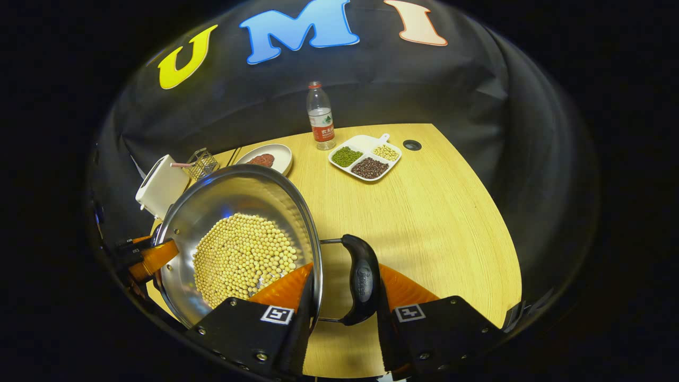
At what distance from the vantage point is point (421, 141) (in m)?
0.451

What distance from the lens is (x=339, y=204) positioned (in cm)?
34.5

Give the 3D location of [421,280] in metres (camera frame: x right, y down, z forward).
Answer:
(0.131, 0.155, 0.217)

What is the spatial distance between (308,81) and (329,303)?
62.6 cm

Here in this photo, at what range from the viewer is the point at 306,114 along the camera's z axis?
1.681 feet

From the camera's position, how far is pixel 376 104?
483 millimetres

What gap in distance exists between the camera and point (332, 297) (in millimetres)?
222

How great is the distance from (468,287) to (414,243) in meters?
0.146

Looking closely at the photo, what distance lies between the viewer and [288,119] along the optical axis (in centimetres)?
52.3

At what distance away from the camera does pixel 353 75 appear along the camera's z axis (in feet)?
1.294

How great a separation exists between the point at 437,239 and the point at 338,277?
0.611 ft

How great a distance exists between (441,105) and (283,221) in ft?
2.081

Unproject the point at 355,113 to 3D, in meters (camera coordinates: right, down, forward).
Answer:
(0.053, -0.313, 0.515)

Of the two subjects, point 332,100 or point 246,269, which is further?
point 332,100

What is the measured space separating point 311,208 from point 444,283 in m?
0.305

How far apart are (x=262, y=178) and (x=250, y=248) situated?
0.104 metres

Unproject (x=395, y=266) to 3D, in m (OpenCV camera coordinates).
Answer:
(0.091, 0.130, 0.243)

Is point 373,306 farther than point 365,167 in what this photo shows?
No

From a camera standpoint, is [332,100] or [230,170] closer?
[230,170]

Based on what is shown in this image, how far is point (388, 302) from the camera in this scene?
0.075 m

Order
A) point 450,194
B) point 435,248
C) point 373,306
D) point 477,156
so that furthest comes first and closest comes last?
point 477,156
point 450,194
point 435,248
point 373,306

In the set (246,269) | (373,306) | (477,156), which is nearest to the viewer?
(373,306)

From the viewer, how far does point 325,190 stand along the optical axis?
0.377 metres
